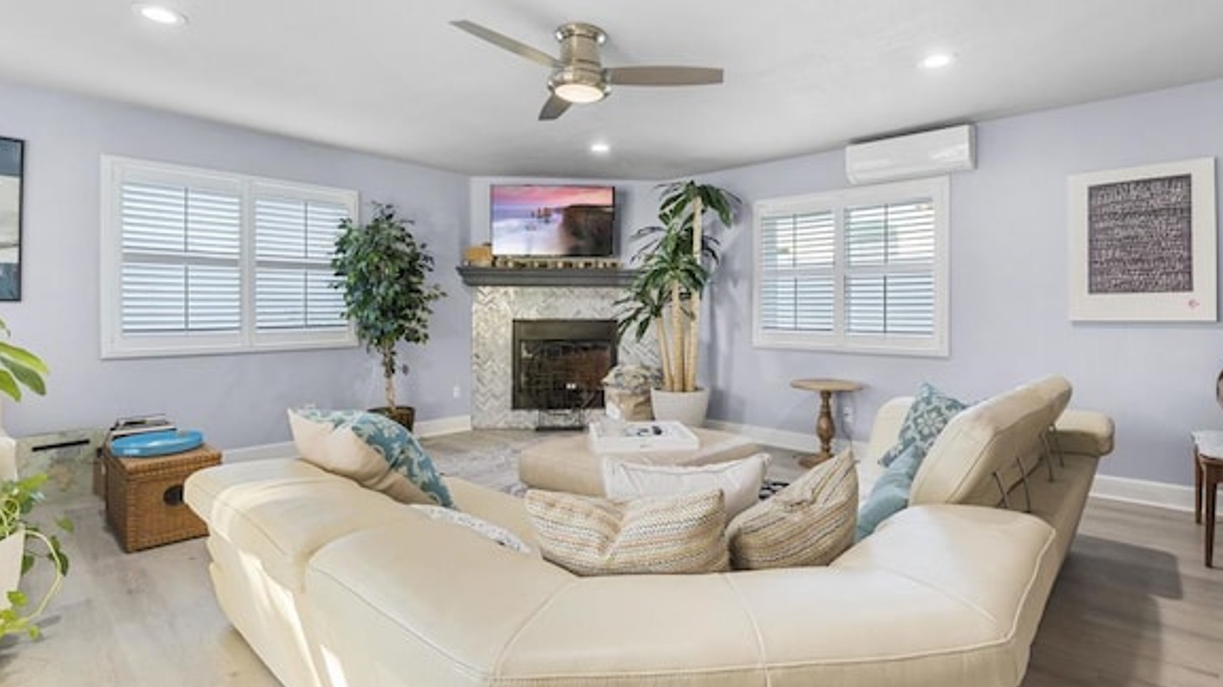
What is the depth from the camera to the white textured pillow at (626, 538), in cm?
120.0
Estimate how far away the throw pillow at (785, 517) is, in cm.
132.7
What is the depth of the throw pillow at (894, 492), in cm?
183.2
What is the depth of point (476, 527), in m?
1.49
